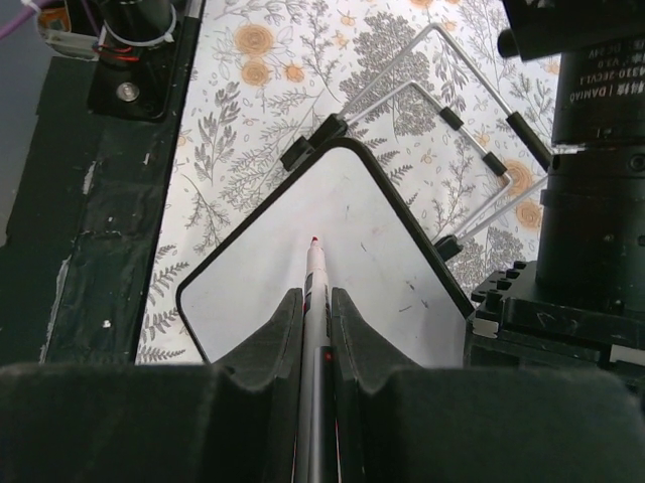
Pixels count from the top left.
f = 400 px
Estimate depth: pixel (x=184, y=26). 40 centimeters from the camera.
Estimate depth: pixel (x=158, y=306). 32 centimeters from the camera.
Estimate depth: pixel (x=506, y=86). 43 centimeters from the camera.
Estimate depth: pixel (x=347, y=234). 22 centimeters from the camera.
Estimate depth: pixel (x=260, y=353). 8 centimeters from the camera.
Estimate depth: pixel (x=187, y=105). 38 centimeters from the camera.
